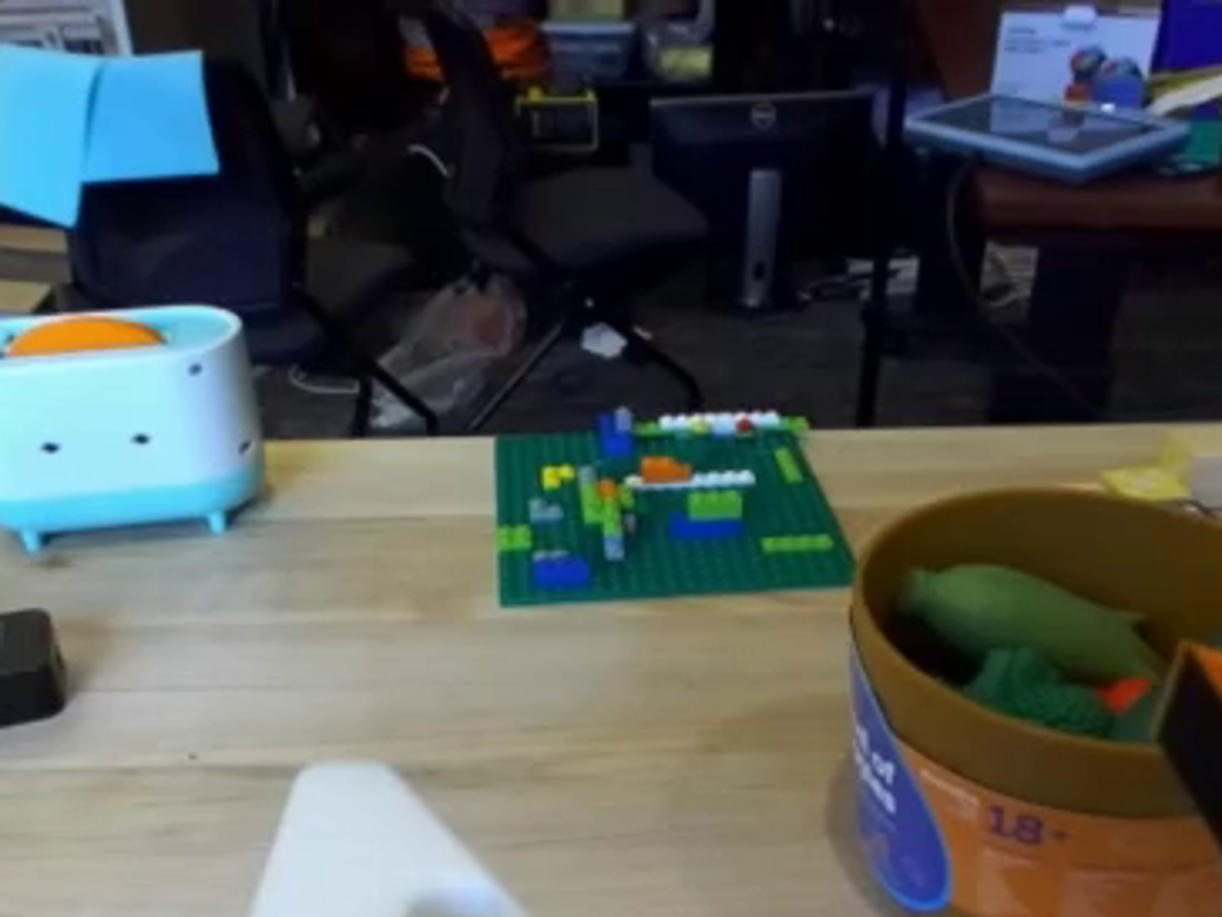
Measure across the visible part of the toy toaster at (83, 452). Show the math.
Real size ≈ 9.9 cm
Edges: (71, 316), (91, 527)
Size in the image = √((91 - 71)² + (527 - 316)²) = 212 px
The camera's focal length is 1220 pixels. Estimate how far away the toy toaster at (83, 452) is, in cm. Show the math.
Depth = focal length × real size / size in the image = 1220 × 9.9 / 212 = 57.0 cm
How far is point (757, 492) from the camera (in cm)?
62.6
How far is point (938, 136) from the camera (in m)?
1.63
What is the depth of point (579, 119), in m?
3.13
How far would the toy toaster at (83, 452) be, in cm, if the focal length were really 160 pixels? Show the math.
Depth = focal length × real size / size in the image = 160 × 9.9 / 212 = 7.5 cm
